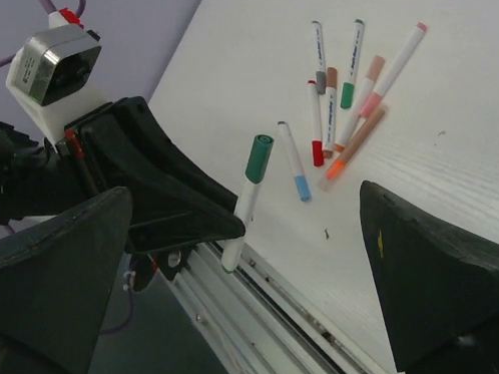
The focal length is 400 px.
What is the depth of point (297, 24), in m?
0.600
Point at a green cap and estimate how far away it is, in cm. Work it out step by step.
Pixel: (262, 144)
Edges: (252, 182), (265, 134)
Apparent size = √((265 − 252)² + (182 − 134)²) = 50 px
True size ≈ 3.1 cm
Depth = focal length × true size / apparent size = 400 × 3.1 / 50 = 24.8 cm
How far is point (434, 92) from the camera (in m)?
0.404
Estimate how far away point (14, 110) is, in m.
0.740
